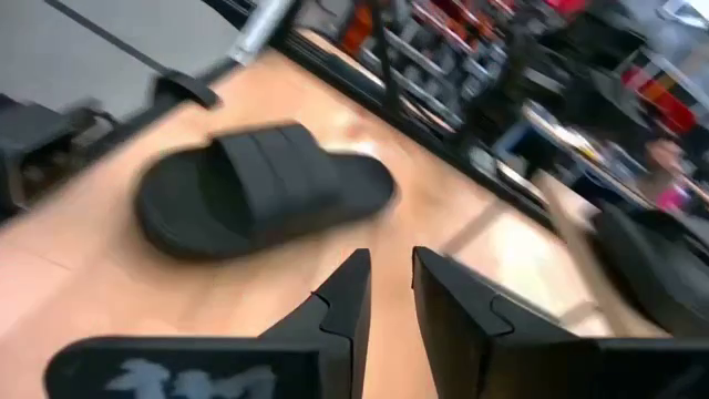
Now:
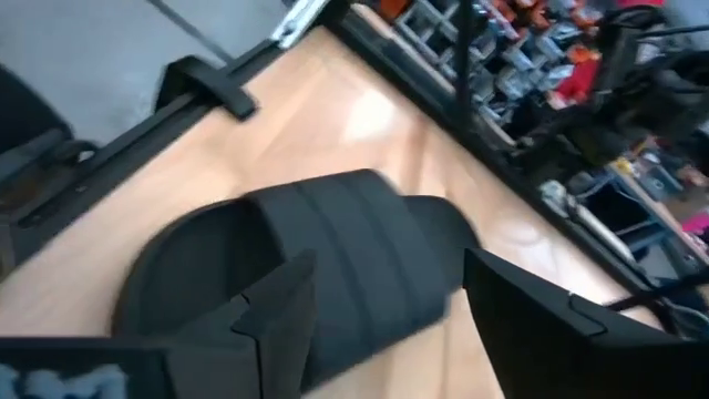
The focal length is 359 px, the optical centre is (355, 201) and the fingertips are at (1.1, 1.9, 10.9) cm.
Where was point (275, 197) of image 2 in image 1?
[232, 139]
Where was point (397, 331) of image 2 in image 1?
[311, 208]
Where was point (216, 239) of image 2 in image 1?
[193, 166]
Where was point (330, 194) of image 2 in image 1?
[269, 137]
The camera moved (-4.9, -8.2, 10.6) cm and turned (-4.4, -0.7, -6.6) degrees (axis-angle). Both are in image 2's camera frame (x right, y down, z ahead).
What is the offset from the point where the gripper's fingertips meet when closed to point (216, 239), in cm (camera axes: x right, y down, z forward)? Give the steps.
Same point in image 1: (193, 166)
Lens distortion: small
Without the rotation = (193, 166) rotated by (4.4, 0.7, 6.6) degrees = (203, 120)
Disparity in y = 120 − 239 = -119 px
Pixels from centre = 120 − 201 = -81 px
Depth = (focal length × move down − pixels from centre × move ahead) / disparity = (359 × (-8.2) − (-81) × 10.6) / (-119) = (-2943.8 − (-858.6)) / (-119) = -2085.2 / (-119) = 17.5 cm
Right of the camera = (x − centre x) × depth / focal length = (216 − 355) × 17.5 / 359 = -6.8 cm
Down from the camera = (y − centre y) × depth / focal length = (239 − 201) × 17.5 / 359 = 1.9 cm
From the fingertips = (right, down, depth) − fingertips = (-6.8, 1.9, 17.5) − (1.1, 1.9, 10.9) = (-7.9, 0.0, 6.6) cm
Would closing now pinch that exact spot? no
